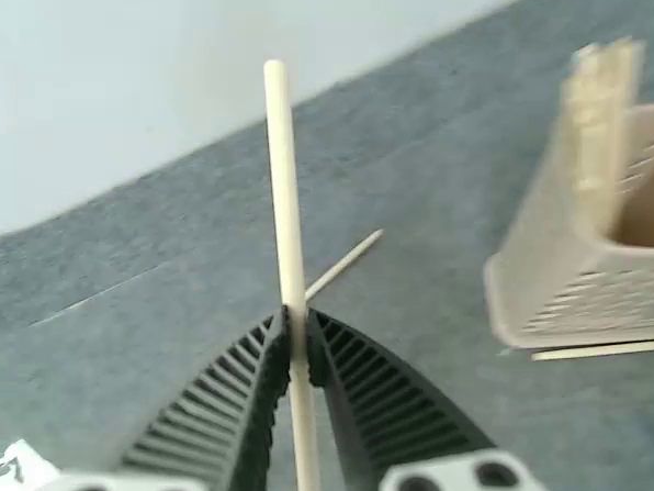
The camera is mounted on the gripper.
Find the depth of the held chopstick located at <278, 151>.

13.0 cm from the camera.

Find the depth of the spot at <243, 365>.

10.6 cm from the camera.

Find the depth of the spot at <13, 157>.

38.4 cm from the camera.

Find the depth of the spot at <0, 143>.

36.8 cm from the camera.

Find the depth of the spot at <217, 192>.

39.8 cm from the camera.

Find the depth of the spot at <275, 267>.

37.1 cm from the camera.

